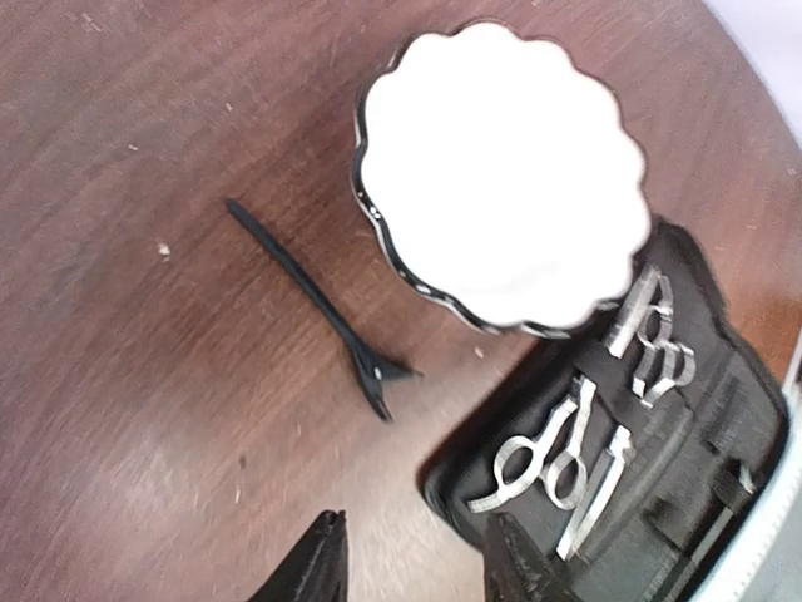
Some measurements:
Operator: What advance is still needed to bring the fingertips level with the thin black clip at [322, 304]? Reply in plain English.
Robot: The along-axis distance from the fingertips to the thin black clip at [322, 304] works out to 100 mm.
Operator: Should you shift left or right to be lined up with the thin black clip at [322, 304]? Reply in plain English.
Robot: The side of the gripper that the thin black clip at [322, 304] is on is the left.
